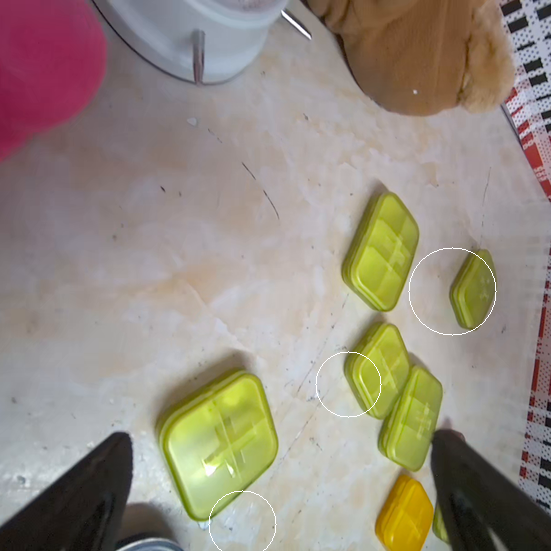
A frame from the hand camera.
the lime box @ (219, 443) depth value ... 19.5 centimetres
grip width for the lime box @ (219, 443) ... 7.2 centimetres
